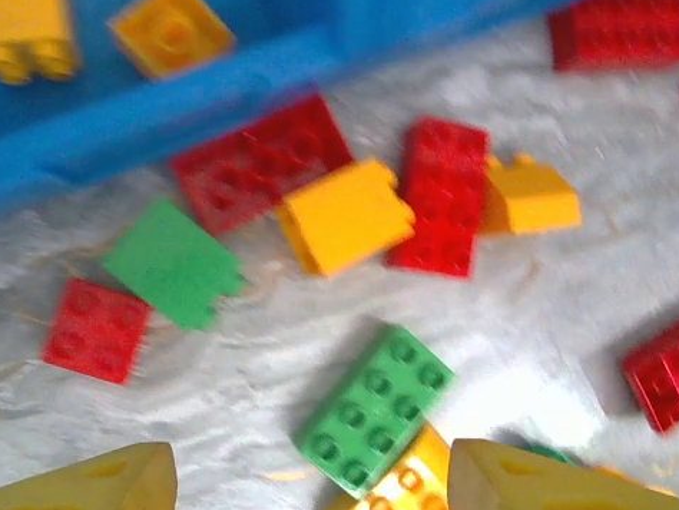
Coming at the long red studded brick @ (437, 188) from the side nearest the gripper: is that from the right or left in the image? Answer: Left.
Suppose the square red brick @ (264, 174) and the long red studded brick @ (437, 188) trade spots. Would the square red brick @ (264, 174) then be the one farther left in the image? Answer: No.
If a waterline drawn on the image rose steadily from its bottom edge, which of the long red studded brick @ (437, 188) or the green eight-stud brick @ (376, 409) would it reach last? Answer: The long red studded brick.
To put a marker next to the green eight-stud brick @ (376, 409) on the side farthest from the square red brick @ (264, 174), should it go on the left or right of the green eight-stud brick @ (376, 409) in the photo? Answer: Right.
